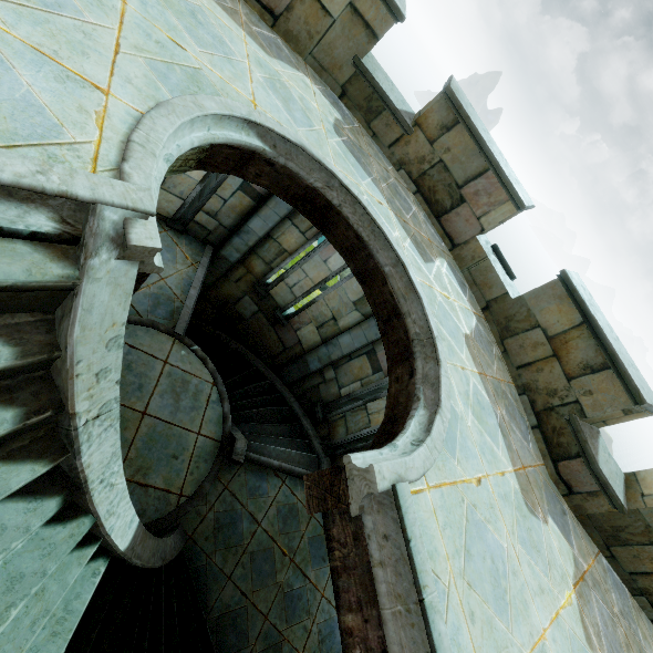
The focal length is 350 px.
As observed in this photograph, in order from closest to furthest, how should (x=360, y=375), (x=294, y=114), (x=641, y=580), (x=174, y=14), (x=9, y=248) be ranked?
(x=9, y=248) < (x=174, y=14) < (x=294, y=114) < (x=641, y=580) < (x=360, y=375)

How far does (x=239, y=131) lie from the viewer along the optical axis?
3.25 m

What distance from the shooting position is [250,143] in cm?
338

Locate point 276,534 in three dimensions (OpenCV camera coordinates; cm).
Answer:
(-93, 382, 662)

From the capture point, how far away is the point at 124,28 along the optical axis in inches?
99.2

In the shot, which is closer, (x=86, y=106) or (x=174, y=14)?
(x=86, y=106)

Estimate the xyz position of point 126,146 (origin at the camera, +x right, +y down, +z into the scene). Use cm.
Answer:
(-114, -103, 198)

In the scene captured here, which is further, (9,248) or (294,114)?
(294,114)

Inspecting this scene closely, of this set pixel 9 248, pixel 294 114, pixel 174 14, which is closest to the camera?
pixel 9 248

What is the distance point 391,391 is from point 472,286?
358 cm

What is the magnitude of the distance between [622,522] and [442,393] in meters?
3.68

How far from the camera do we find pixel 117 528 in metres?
2.74

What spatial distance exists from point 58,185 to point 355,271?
3.63 m

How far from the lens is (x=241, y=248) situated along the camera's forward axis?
831 centimetres

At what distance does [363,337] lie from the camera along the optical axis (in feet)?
26.4

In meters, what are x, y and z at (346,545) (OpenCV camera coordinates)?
(0.14, 1.48, 2.45)

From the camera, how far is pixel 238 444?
657 cm

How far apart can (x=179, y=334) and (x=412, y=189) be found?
529 centimetres

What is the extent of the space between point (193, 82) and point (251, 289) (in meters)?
6.50

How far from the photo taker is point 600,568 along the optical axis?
4.94 metres

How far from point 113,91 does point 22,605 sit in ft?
10.3

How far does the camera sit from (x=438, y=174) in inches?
254
